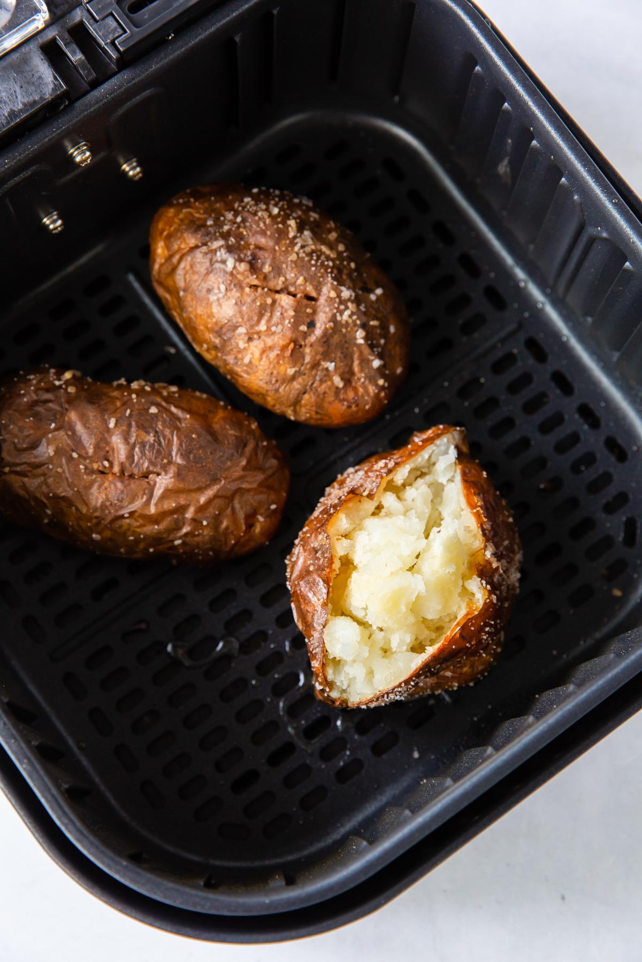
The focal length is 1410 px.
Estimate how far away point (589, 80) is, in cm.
60.9
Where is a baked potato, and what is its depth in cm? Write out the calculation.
Pixel: (405, 573)
Edges: (355, 706), (459, 429)
Size in the image = √((459 − 355)² + (706 − 429)²) = 296 px
Real size ≈ 10.4 cm
Depth = focal length × real size ÷ size in the image = 1410 × 10.4 ÷ 296 = 49.5 cm
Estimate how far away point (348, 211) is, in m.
0.578
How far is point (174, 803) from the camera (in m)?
0.531
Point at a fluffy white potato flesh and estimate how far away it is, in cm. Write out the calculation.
Pixel: (400, 573)
Edges: (352, 702), (450, 437)
Size in the image = √((450 − 352)² + (702 − 437)²) = 283 px
Real size ≈ 9.9 cm
Depth = focal length × real size ÷ size in the image = 1410 × 9.9 ÷ 283 = 49.3 cm
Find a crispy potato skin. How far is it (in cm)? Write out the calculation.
Pixel: (464, 634)
Edges: (383, 703), (443, 424)
Size in the image = √((443 − 383)² + (703 − 424)²) = 285 px
Real size ≈ 10.1 cm
Depth = focal length × real size ÷ size in the image = 1410 × 10.1 ÷ 285 = 50.0 cm
